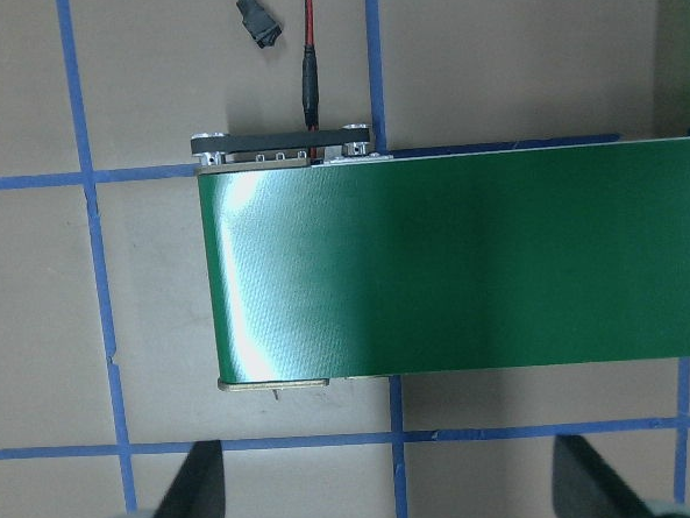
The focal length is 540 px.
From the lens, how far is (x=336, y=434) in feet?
1.53

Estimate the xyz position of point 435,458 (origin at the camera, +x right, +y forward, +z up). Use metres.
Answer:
(0.078, 0.467, -0.172)

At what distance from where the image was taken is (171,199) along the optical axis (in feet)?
1.44

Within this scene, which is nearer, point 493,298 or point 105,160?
point 493,298

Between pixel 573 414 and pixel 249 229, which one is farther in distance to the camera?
pixel 573 414

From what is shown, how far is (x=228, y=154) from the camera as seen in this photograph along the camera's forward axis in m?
0.37

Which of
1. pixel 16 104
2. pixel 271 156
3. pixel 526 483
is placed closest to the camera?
pixel 271 156

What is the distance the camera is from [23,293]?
1.492 feet

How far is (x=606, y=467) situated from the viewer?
12.6 centimetres

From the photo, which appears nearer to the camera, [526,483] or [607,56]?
[607,56]

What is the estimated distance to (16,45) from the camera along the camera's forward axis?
16.62 inches

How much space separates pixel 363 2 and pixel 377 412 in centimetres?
33.0

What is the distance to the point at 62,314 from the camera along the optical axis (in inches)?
17.98

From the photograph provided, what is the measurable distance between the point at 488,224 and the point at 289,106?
180 millimetres

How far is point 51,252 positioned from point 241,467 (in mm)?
245

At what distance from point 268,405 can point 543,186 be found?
0.931ft

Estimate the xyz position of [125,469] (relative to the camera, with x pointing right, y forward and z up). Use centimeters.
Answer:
(-19.5, 47.8, -18.7)

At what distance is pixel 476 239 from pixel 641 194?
0.11m

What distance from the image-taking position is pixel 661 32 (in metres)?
0.41

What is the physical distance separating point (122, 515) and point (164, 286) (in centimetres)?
21.6

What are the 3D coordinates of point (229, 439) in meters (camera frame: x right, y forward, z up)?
(-0.100, 0.470, -0.157)

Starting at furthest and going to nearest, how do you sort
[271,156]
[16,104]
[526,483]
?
[526,483]
[16,104]
[271,156]

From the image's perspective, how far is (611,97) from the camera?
41.6cm
